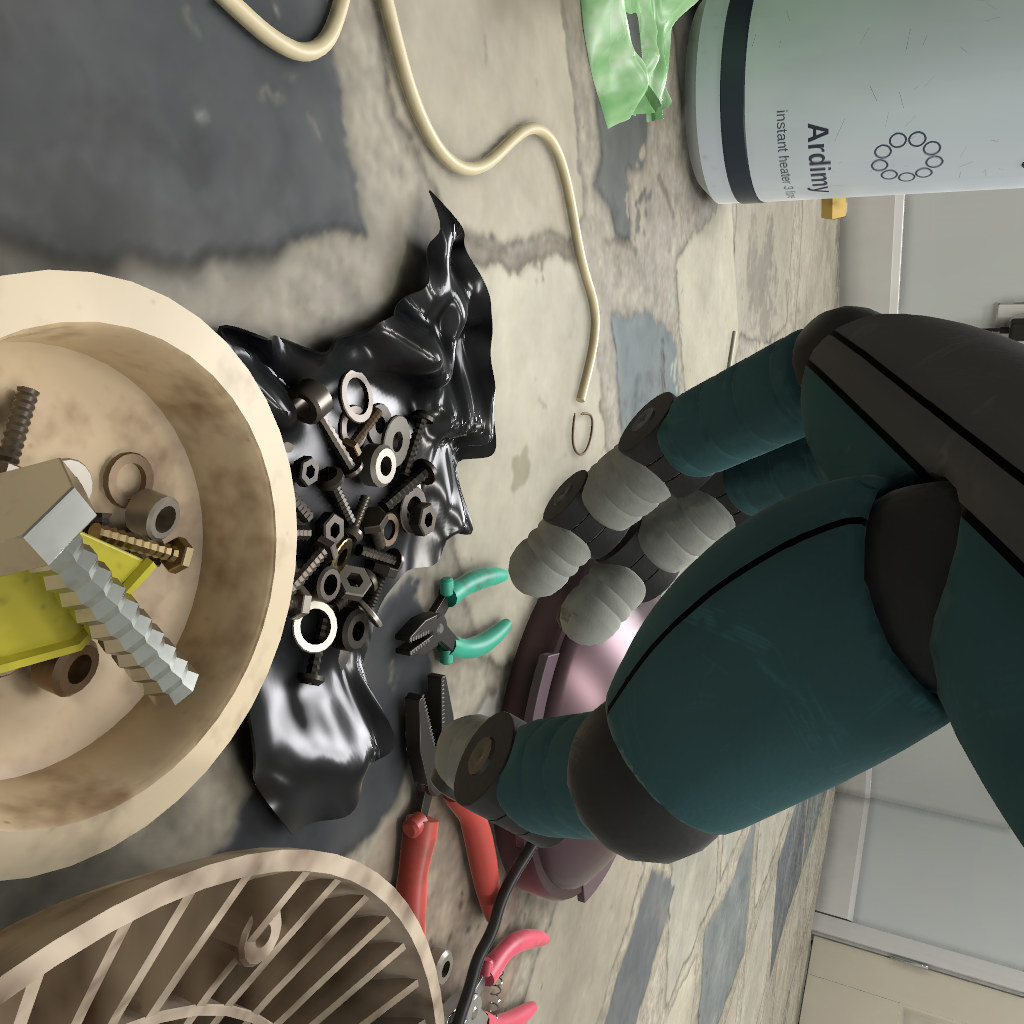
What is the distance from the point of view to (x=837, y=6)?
60.1 cm

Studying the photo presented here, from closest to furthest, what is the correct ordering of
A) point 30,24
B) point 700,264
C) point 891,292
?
point 30,24
point 700,264
point 891,292

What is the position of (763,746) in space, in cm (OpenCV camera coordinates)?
(2.3, 2.1, 8.0)

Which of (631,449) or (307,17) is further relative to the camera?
(307,17)

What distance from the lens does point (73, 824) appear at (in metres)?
0.207

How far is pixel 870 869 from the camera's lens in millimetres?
2522

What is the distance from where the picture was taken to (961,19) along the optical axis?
56.6 cm

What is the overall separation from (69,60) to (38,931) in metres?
0.199

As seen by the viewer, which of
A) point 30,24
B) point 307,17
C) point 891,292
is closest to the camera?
point 30,24

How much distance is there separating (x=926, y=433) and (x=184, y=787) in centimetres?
21.9

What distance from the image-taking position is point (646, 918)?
807mm

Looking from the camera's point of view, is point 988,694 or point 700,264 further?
point 700,264

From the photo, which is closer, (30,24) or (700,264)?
(30,24)

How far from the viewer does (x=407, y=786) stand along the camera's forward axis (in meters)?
0.400

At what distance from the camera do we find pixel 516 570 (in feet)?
0.532

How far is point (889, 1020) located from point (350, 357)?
2.563m

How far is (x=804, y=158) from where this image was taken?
0.647m

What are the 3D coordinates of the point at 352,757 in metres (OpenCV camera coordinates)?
(-0.061, 0.093, 0.332)

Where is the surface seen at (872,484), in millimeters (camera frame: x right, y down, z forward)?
(33, -2, 79)

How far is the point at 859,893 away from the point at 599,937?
215.2 centimetres

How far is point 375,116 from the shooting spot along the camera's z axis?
33.0cm

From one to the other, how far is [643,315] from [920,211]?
1080mm

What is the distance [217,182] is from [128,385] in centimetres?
7.2
